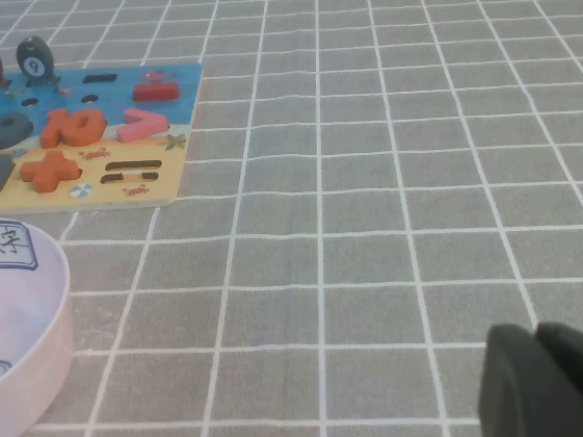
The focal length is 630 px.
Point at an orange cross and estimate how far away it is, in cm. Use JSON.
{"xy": [56, 169], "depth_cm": 39.4}
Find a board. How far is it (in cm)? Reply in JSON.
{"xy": [127, 169], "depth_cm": 40.0}
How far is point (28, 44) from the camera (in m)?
0.470
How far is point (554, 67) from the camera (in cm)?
46.0
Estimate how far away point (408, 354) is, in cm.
27.7
